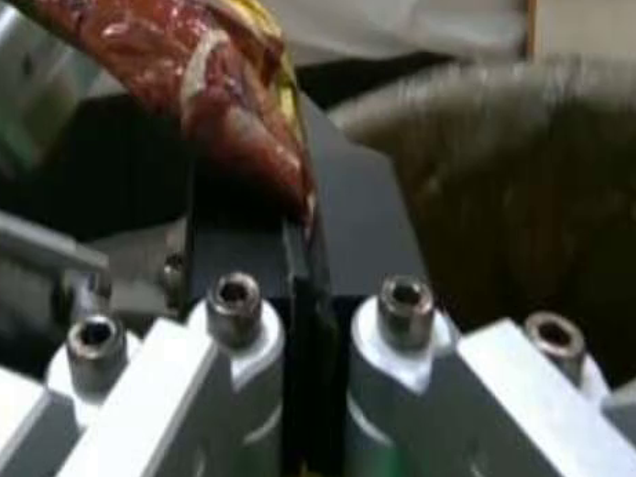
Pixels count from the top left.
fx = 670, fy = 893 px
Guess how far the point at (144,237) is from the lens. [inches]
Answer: about 31.5 inches
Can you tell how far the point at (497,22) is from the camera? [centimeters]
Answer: about 107.7 centimeters
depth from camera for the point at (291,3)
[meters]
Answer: about 0.856 meters
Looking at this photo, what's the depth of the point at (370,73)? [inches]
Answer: about 38.8 inches
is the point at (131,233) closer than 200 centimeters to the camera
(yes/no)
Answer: yes
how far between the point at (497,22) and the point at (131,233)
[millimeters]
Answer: about 630 millimeters
